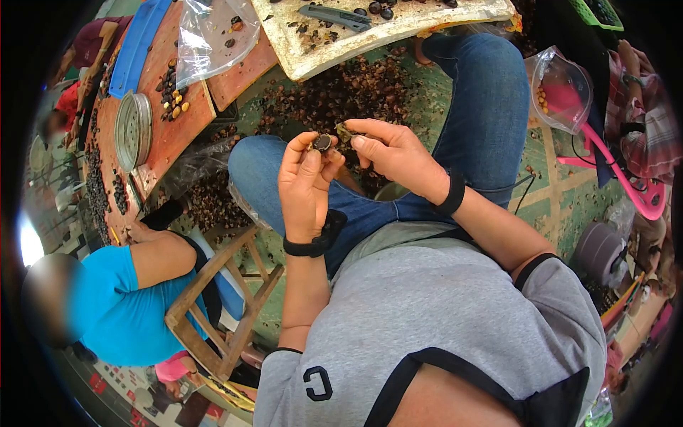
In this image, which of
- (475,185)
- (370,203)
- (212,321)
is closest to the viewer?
(475,185)

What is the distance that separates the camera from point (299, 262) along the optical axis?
0.312 m

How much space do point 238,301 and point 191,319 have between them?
0.554 feet

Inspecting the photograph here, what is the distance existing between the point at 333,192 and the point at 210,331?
52.5 centimetres

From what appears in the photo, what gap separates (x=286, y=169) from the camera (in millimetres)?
268

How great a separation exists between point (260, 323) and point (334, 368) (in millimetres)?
1389

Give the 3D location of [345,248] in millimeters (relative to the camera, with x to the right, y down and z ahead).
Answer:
(-21, 62, 415)

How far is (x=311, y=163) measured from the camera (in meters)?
0.253

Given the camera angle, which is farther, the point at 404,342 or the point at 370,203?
the point at 370,203

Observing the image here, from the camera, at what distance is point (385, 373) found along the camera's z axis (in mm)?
161

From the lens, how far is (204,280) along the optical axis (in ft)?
1.582

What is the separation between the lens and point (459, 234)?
312mm

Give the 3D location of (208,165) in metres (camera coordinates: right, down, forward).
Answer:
(-0.588, -0.202, 0.710)

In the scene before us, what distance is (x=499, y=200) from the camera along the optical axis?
306 millimetres

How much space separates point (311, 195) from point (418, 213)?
0.622 ft

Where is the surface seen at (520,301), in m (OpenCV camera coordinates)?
(0.163, 0.085, 0.158)

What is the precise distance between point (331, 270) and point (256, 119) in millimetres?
662

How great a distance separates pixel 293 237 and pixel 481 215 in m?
0.251

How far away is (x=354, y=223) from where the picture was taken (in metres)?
0.410

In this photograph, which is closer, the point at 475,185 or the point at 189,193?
the point at 475,185

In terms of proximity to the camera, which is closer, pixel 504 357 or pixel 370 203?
pixel 504 357

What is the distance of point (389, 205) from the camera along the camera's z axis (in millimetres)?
419

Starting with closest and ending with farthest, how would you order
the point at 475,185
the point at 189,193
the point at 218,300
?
the point at 475,185, the point at 218,300, the point at 189,193
